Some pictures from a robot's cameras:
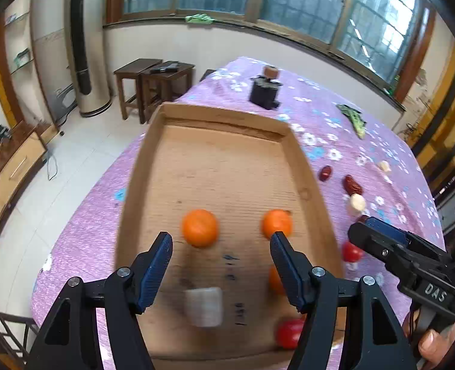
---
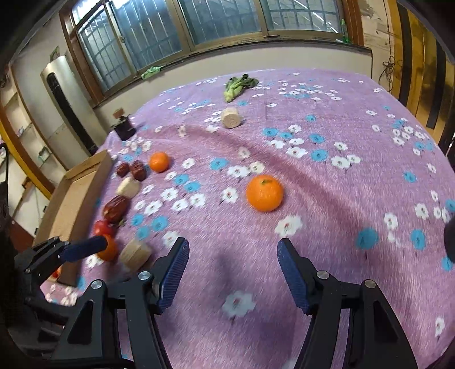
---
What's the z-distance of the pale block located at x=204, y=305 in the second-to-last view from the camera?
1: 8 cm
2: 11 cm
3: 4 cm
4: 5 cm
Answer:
2
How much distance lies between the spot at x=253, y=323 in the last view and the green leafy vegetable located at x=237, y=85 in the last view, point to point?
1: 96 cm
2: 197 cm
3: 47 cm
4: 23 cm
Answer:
3
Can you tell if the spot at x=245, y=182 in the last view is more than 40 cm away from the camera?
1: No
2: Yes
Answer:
1
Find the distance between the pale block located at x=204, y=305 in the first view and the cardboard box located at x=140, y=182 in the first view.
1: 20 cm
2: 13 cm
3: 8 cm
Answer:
2
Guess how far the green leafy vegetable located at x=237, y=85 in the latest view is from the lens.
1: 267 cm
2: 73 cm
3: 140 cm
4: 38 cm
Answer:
4
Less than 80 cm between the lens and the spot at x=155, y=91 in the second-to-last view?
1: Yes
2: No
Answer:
2
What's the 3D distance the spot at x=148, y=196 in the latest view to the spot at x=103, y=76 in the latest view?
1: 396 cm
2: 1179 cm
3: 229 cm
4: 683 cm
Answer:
3
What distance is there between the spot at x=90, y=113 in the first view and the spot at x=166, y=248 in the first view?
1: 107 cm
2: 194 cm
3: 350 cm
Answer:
2
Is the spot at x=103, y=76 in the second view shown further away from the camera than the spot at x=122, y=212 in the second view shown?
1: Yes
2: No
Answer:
1
